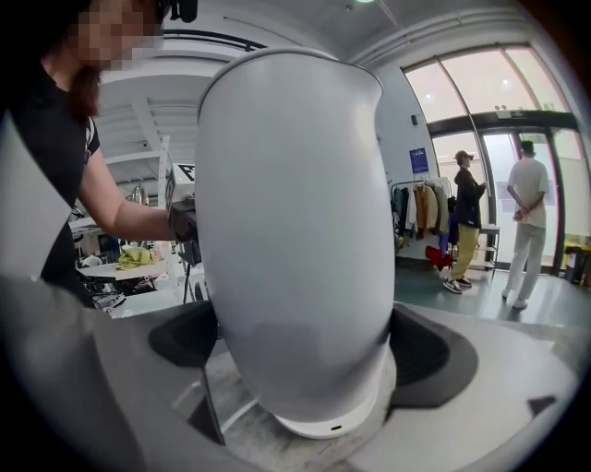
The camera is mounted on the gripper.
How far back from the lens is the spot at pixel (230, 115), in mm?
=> I'd say 94 mm.
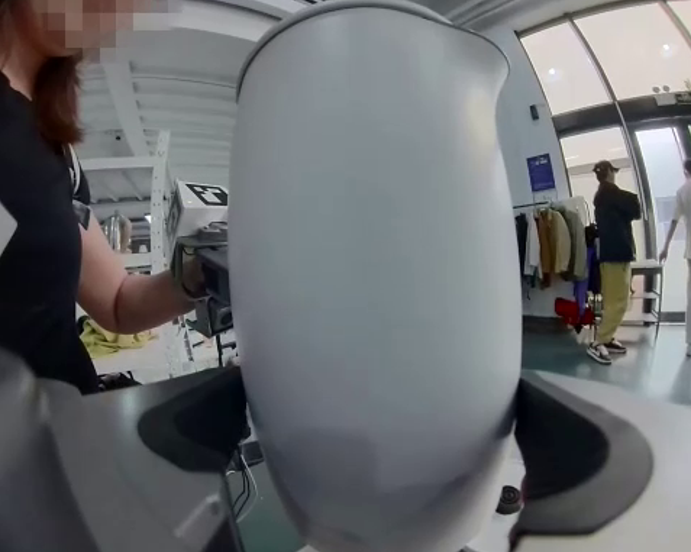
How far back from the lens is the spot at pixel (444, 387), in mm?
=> I'd say 78 mm.
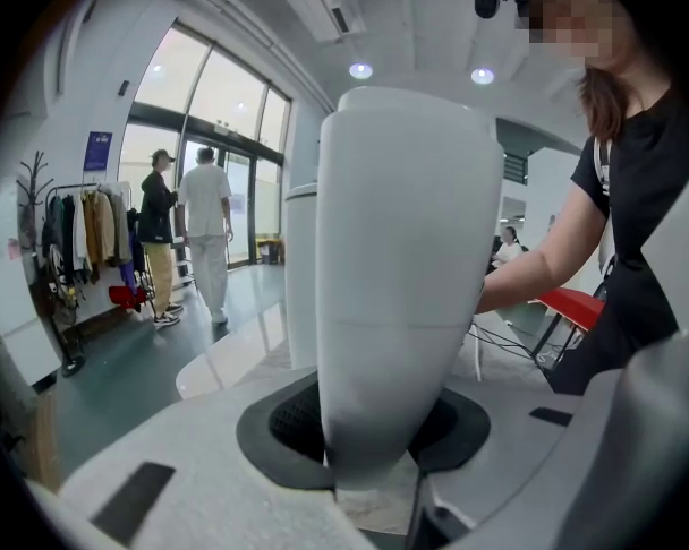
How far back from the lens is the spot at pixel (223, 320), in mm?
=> I'd say 1657 mm.
